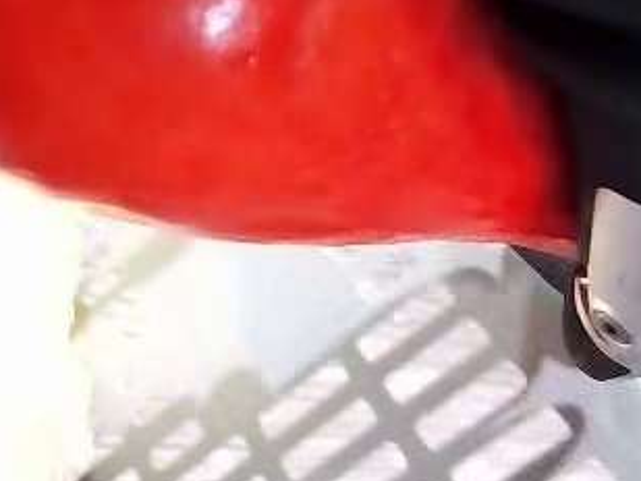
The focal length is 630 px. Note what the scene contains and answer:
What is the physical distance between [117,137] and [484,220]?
0.051 meters

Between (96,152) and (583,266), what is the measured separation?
74mm

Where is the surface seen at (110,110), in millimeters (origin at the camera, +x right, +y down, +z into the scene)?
(-22, -14, 64)

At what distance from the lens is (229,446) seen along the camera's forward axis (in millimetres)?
242

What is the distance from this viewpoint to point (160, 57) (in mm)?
61

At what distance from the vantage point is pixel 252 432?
238mm

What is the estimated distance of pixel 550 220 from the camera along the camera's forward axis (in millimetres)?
94

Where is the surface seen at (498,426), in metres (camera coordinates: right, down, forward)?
(0.052, 0.054, 0.197)

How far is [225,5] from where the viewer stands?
2.37 inches

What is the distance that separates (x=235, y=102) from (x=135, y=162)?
0.54 inches

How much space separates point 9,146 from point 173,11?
25mm

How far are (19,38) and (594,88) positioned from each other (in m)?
0.061

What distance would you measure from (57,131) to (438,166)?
46 mm

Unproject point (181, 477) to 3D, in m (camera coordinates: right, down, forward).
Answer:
(-0.054, 0.090, 0.248)

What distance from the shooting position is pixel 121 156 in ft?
0.225

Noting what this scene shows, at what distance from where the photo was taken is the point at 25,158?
2.70 inches

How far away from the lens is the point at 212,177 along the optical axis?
0.237 feet

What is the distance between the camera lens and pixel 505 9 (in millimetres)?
72
